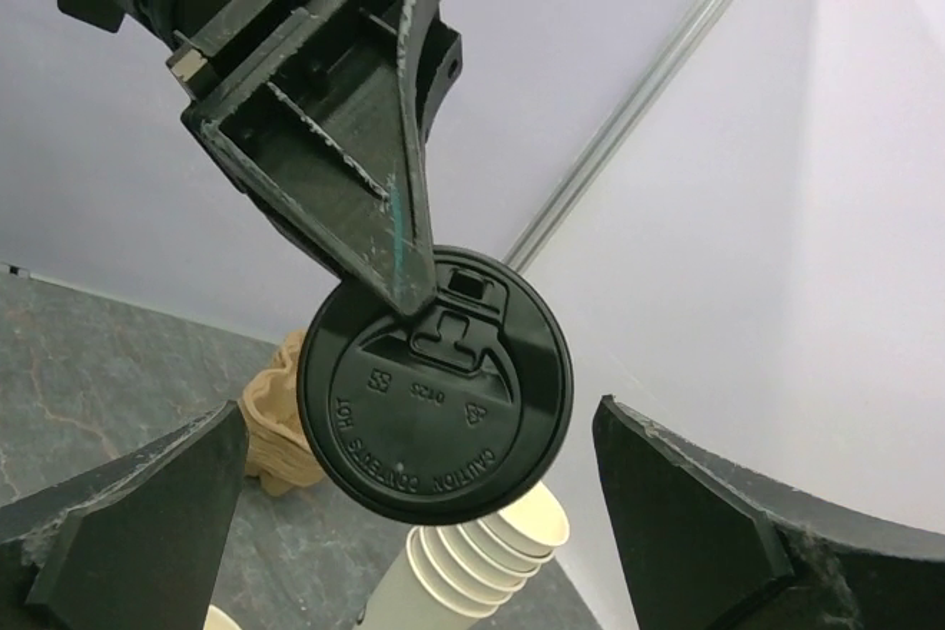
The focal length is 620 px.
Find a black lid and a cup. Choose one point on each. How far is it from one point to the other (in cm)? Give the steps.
Black lid: pixel (434, 393), depth ≈ 18.9 cm
Cup: pixel (531, 526), depth ≈ 42.9 cm
Offset in the image plane ≈ 13.2 cm
Depth offset = 42.9 − 18.9 = 24.0 cm
Straight-line distance = √(offset in the image plane² + depth offset²) = √(13.2² + 24.0²) = 27.4 cm
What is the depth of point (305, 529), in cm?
58.7
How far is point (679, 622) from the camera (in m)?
0.101
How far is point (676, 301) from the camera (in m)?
0.814
